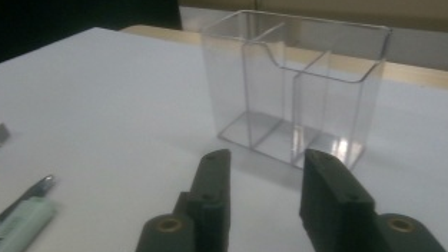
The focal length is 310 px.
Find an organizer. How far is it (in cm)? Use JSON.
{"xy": [262, 46], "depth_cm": 21.3}
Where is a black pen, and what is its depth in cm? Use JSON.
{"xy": [37, 191], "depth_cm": 25.0}
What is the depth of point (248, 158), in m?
0.274
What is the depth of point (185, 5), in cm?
185.9
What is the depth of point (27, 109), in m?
0.377
